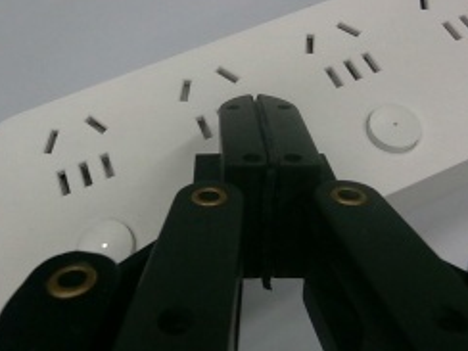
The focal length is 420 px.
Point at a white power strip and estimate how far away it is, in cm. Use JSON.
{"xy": [442, 70], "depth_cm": 12.6}
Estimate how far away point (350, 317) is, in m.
0.065
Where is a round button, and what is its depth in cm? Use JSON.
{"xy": [394, 127], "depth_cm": 11.7}
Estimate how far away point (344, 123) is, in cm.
12.0
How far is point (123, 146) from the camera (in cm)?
12.1
